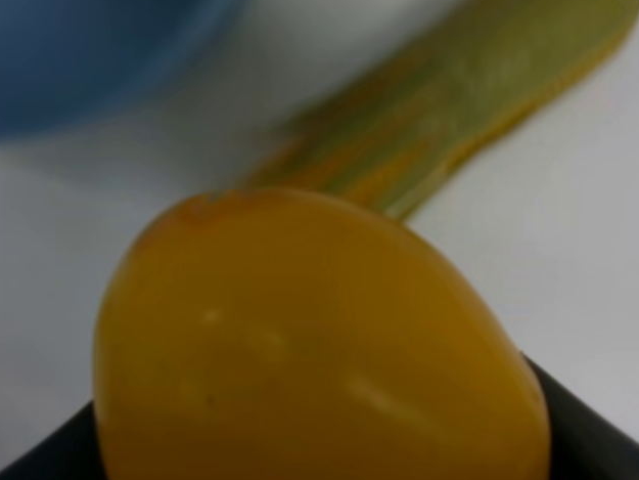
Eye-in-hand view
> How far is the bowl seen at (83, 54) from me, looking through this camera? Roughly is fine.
223mm
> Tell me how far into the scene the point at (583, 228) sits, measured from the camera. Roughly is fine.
239mm
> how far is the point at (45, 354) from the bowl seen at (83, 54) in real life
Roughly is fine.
133mm
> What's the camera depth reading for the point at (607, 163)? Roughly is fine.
235mm
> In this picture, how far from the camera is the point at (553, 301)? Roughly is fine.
244mm
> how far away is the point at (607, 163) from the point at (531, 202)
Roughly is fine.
31mm
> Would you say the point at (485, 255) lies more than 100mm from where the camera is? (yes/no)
yes
